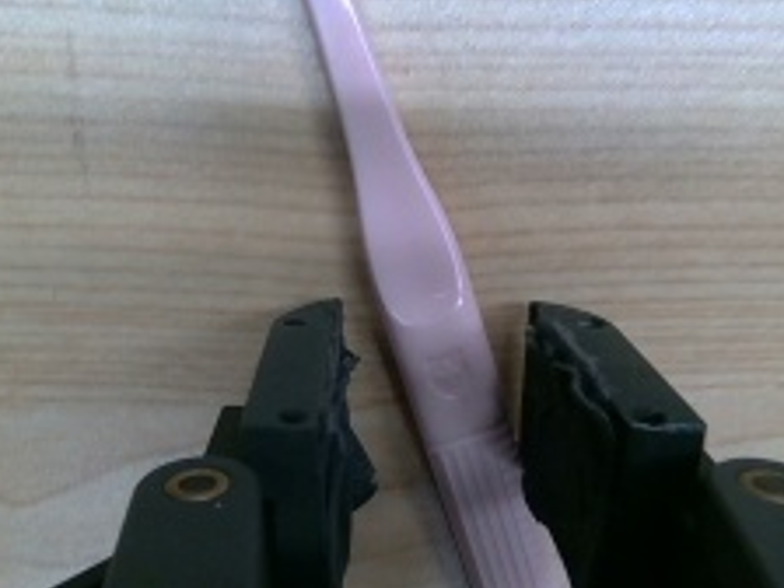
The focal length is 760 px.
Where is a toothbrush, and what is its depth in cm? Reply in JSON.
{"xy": [428, 309], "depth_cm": 10.3}
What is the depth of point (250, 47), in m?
0.096
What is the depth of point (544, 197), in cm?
10.3
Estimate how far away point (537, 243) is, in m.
0.105
